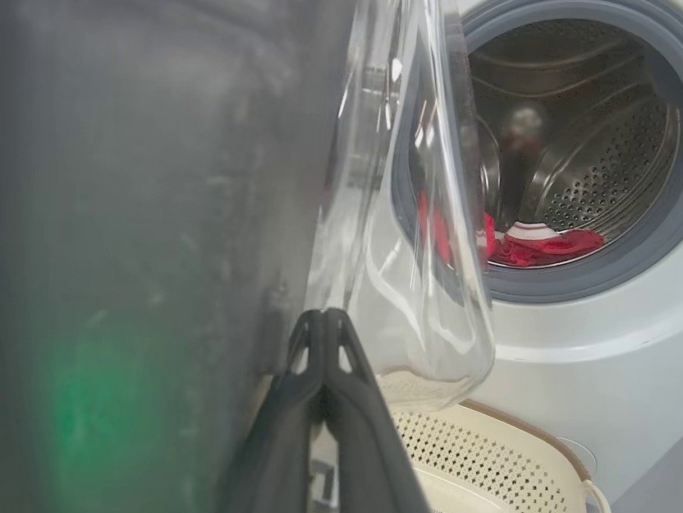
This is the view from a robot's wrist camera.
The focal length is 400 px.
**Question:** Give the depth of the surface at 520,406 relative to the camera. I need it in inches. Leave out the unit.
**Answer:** 21.6

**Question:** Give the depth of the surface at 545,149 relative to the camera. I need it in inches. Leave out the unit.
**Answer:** 28.4

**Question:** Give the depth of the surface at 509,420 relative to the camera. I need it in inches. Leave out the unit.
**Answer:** 21.7

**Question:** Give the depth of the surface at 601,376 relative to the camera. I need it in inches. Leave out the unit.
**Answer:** 19.2

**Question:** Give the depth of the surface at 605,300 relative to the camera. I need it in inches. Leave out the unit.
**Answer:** 18.4

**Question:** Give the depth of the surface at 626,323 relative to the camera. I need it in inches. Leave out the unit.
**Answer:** 18.3

